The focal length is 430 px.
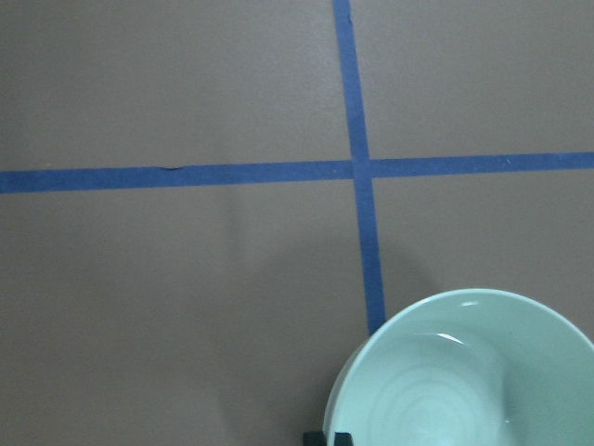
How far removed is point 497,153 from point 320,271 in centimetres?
12.1

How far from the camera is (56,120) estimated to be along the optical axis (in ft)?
0.635

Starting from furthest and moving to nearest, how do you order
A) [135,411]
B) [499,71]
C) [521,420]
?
[499,71]
[521,420]
[135,411]

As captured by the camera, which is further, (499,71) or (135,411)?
(499,71)

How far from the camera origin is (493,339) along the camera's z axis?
209 millimetres

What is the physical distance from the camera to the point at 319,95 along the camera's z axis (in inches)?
8.70

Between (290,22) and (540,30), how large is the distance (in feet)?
0.501

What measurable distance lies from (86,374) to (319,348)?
104mm

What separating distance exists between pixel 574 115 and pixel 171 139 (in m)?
0.230

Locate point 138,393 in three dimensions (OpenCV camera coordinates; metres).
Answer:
(-0.070, 0.075, 0.191)

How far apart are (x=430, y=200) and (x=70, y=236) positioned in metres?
0.176

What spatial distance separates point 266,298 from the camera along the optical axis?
0.664 feet

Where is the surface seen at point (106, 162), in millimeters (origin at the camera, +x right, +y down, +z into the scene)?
(-88, -29, 198)

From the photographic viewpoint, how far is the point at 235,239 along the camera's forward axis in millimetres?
203

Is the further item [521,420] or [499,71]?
[499,71]

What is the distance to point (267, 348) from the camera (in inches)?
8.04

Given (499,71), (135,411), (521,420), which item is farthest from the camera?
(499,71)

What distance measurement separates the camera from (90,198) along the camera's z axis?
197mm

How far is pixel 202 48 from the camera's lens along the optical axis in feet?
0.694

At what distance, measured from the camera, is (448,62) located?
9.44 inches

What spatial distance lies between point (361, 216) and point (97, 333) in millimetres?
134

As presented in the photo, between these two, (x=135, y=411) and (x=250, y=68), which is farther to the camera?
(x=250, y=68)

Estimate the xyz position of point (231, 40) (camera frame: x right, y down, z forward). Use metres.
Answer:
(-0.033, -0.092, 0.215)
